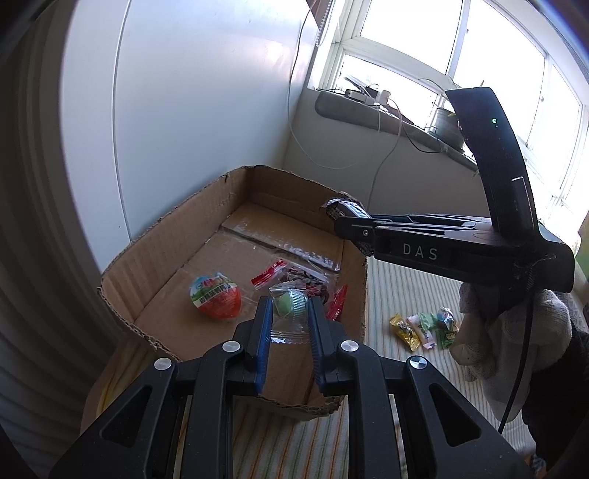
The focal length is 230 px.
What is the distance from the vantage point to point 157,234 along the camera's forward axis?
16.1 centimetres

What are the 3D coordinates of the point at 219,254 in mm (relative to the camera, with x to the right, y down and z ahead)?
(-75, 10, 233)

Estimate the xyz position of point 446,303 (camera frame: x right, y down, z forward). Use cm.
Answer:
(22.7, 8.5, 26.4)

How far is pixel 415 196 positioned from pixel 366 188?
17.1 centimetres

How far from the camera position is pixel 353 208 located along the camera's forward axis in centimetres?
18.7

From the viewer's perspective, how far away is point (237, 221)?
276mm

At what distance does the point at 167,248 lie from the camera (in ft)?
0.580

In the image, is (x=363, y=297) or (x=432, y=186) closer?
(x=363, y=297)

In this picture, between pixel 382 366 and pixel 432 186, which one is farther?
pixel 432 186

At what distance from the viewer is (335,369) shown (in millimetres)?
70

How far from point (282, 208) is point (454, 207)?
65.1 cm

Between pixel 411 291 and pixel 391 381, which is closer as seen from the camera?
pixel 391 381

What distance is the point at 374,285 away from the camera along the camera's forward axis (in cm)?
26.0

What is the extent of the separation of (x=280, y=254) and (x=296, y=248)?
0.024m

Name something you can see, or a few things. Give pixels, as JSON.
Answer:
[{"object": "clear-wrapped green candy", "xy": [289, 306]}]

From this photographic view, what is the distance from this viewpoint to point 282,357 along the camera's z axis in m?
0.163

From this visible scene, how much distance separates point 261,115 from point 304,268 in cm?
26.8

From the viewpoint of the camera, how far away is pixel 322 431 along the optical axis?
0.123 metres
